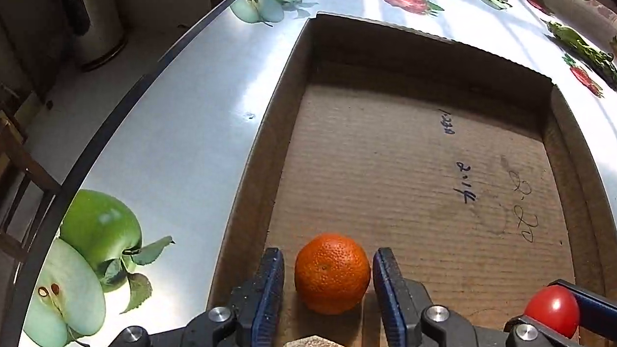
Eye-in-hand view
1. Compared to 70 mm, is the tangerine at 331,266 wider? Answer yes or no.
No
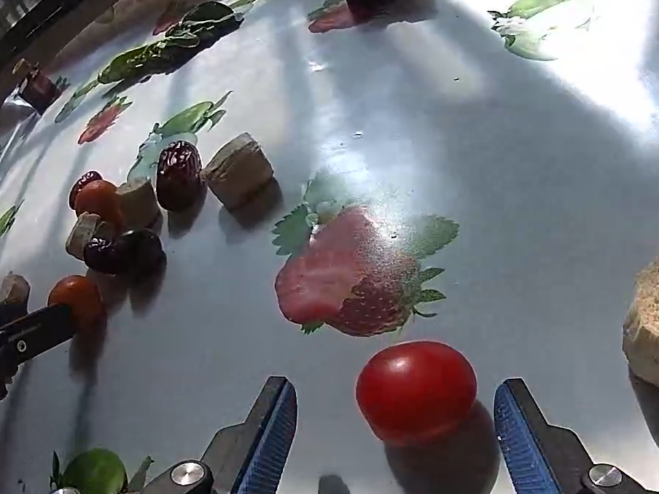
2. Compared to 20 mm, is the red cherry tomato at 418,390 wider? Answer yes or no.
Yes
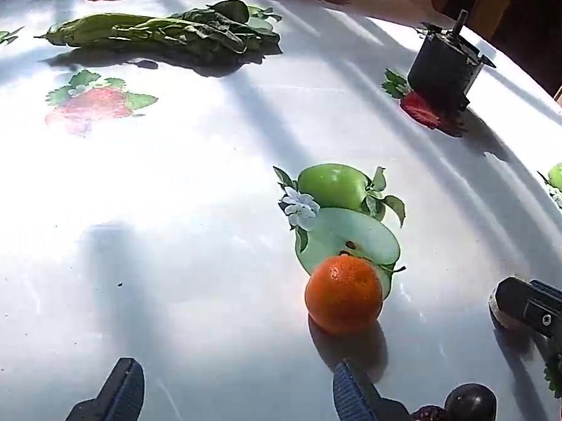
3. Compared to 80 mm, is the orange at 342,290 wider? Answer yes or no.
No
